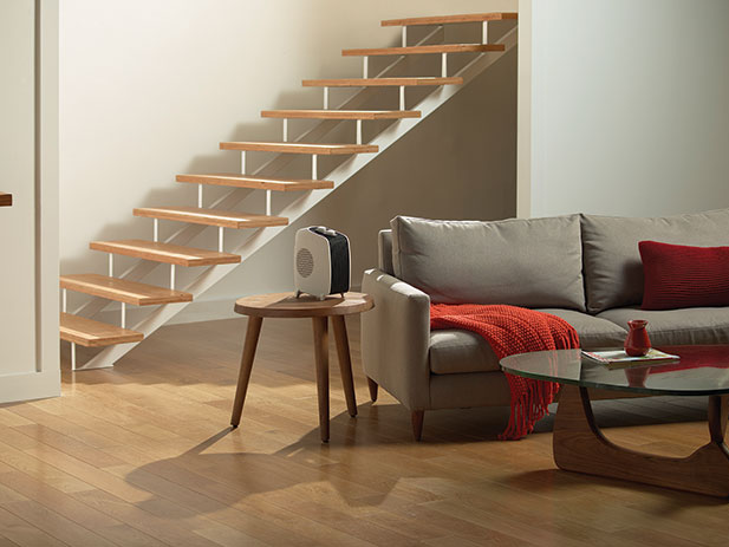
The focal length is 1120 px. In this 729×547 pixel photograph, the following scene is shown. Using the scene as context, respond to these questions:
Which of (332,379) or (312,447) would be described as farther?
(332,379)

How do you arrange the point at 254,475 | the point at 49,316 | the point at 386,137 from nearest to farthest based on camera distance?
the point at 254,475, the point at 49,316, the point at 386,137

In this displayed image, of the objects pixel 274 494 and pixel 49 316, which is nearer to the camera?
pixel 274 494

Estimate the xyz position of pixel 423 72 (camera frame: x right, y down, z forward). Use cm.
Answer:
(41, -138, 770)

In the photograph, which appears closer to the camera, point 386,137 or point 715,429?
point 715,429

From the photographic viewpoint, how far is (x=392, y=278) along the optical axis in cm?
447

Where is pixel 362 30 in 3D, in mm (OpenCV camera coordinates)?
(-16, -1635, 7512)

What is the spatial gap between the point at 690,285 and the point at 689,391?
1.59 metres

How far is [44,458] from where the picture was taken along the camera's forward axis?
389cm

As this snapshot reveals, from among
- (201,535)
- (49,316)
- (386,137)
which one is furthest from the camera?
(386,137)

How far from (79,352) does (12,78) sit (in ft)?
5.21

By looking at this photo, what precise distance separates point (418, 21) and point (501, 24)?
783 mm

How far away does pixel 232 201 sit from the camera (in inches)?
266

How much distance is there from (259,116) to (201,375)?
233cm

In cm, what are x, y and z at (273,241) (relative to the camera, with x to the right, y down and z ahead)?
(-60, -21, 735)

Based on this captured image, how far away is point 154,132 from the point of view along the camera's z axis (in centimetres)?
674

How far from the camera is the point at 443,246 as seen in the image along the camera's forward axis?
4.60 meters

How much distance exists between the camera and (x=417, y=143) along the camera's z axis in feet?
25.6

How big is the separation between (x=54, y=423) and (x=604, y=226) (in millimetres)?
2460

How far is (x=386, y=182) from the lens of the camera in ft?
25.4

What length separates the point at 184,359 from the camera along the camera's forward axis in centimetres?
574

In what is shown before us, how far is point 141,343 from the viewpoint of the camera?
620 cm

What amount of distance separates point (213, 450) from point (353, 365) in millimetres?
1650
